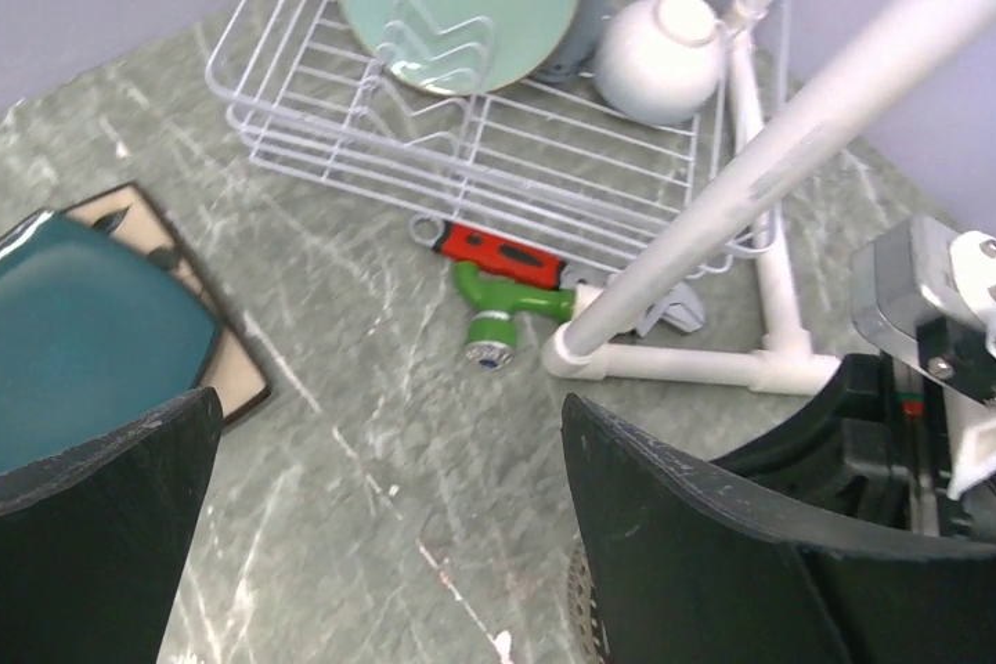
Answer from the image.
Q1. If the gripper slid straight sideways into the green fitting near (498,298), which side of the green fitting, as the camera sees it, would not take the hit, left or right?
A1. Right.

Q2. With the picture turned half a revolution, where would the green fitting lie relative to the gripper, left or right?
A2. Left.

